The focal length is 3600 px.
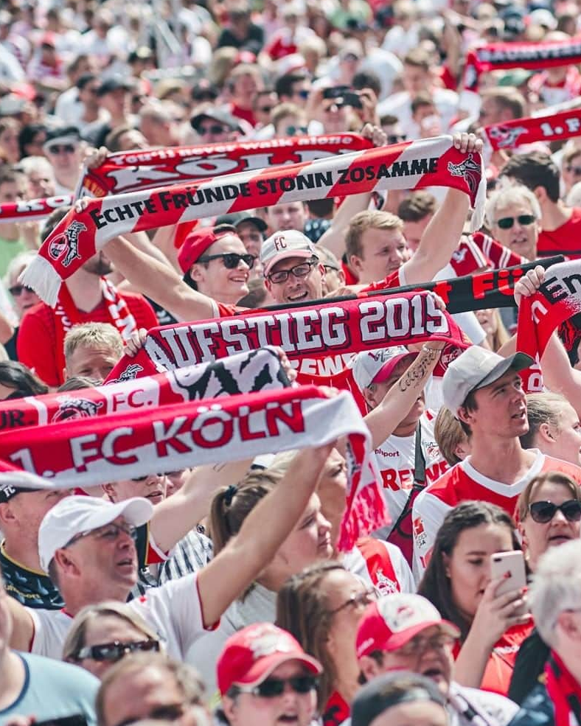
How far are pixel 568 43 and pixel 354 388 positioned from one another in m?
11.9

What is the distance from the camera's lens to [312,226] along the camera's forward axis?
65.2ft

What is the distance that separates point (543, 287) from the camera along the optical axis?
1370 cm

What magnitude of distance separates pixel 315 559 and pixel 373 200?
9910 millimetres

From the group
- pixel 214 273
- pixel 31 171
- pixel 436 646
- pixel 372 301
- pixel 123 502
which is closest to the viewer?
pixel 436 646

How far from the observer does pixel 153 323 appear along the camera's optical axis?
17.2 m

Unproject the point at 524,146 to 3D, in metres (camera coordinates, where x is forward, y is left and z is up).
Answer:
(24.30, -1.58, 1.46)

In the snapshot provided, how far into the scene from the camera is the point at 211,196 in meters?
15.5

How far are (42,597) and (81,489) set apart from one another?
1.50 m

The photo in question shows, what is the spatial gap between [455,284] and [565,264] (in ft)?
1.42

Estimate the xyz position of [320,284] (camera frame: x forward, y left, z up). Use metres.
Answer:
(14.94, -0.12, 0.32)

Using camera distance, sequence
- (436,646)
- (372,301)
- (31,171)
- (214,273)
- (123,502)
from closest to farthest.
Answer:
(436,646), (123,502), (372,301), (214,273), (31,171)

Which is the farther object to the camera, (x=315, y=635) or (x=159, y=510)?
(x=159, y=510)

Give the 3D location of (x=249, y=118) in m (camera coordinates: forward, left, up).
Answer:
(29.60, 0.34, 2.01)

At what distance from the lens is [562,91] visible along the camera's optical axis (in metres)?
30.6

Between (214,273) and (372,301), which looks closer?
(372,301)

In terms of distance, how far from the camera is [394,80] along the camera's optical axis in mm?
30887

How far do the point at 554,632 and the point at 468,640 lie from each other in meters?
1.37

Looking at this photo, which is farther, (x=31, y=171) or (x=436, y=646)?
(x=31, y=171)

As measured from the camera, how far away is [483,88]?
1150 inches

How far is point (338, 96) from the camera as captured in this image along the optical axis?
23974 mm

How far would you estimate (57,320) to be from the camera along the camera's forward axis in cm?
1685

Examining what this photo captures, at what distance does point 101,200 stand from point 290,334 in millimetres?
2153
